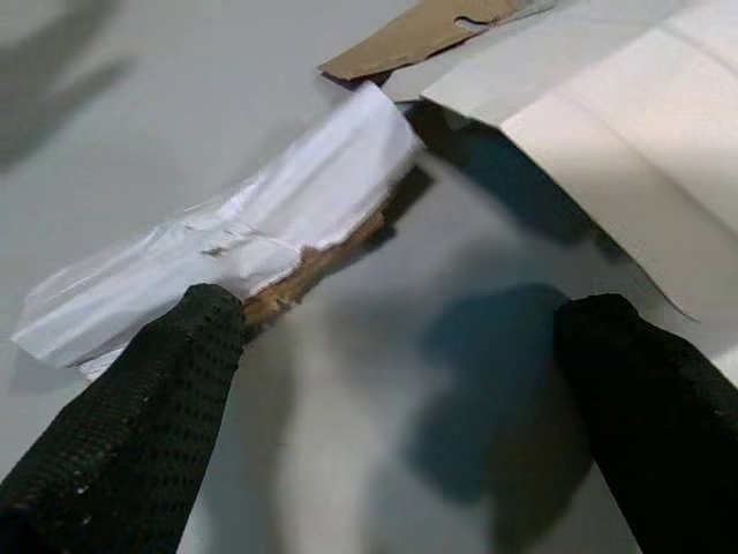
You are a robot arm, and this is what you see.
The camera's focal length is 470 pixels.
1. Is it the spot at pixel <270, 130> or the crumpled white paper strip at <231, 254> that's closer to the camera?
the crumpled white paper strip at <231, 254>
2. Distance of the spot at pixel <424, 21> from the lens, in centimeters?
15.1 centimeters
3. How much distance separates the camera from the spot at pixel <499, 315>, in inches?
4.0 inches
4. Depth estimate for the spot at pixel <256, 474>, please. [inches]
3.6 inches
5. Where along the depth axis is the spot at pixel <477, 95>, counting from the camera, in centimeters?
8.6 centimeters
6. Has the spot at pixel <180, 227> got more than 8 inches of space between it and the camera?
no
